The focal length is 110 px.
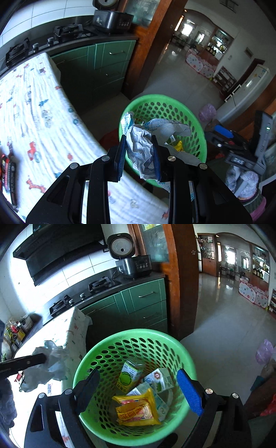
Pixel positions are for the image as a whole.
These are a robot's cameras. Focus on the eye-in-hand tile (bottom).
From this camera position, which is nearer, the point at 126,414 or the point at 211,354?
the point at 126,414

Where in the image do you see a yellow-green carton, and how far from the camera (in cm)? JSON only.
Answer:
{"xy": [129, 375], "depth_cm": 30.3}

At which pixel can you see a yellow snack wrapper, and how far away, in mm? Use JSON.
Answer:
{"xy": [136, 410], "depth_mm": 193}

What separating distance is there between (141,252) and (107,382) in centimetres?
125.7

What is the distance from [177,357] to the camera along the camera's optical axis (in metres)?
0.233

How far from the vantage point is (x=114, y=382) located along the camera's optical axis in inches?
13.73

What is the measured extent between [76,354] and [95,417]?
242mm

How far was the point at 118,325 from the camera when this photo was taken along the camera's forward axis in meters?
0.877

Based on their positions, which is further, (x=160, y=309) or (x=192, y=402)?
(x=160, y=309)

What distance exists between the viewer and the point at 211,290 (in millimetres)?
2045

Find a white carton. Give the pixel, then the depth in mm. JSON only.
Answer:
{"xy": [158, 379], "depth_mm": 276}

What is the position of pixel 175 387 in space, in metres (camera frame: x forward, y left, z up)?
(0.262, -0.105, -0.128)

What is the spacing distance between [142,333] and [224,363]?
3.663 ft

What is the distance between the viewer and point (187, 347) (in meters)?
1.101

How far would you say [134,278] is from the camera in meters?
0.748

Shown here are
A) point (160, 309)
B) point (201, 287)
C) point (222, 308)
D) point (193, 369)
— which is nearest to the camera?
point (193, 369)

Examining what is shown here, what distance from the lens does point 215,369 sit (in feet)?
2.745

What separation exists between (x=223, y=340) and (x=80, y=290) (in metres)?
1.820

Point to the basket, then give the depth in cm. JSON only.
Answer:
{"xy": [131, 334], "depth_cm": 29.0}

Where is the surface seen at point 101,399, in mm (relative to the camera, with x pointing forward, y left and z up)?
(260, 104, -167)

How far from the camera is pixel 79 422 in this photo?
0.043 metres
